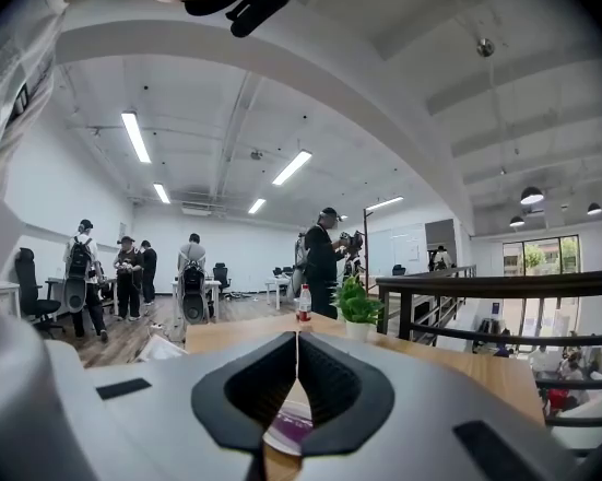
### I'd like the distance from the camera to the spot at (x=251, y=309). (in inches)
139.6

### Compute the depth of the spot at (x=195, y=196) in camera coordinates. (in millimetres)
4870

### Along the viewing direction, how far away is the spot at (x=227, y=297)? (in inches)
183.1

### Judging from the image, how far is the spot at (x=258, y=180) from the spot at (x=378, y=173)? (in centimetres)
334.3

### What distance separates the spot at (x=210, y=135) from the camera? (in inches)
100.7

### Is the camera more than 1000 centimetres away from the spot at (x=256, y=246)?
no

